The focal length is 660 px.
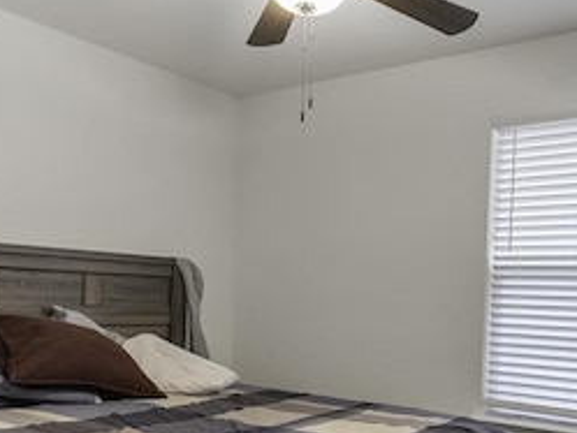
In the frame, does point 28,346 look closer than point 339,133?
Yes

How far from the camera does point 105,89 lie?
381 cm

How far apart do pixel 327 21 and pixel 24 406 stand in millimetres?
2127

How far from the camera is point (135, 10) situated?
130 inches

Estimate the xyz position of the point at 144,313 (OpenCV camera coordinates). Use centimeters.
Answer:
(-77, 56, 374)

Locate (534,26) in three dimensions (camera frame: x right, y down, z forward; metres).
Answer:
(1.15, -0.87, 3.05)

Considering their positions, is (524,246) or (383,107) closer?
(524,246)

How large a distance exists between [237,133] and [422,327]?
1866mm

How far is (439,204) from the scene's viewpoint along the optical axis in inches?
136

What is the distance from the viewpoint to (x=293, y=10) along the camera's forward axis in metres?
1.97

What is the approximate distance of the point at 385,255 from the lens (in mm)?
3640

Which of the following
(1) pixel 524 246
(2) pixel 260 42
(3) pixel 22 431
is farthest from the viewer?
(1) pixel 524 246

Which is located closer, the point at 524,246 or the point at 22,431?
the point at 22,431

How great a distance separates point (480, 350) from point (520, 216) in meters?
0.71

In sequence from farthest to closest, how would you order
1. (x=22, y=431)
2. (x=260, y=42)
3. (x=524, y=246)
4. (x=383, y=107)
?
(x=383, y=107) → (x=524, y=246) → (x=260, y=42) → (x=22, y=431)

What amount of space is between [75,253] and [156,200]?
2.26 feet

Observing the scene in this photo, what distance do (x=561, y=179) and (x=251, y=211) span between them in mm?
2026

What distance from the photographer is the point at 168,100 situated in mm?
4116

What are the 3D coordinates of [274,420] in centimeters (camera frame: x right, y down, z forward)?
(-4, 78, 243)

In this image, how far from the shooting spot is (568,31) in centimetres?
307

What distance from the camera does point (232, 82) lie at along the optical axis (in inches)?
166

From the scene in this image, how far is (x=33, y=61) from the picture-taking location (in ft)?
11.5

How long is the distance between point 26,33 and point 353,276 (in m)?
2.04
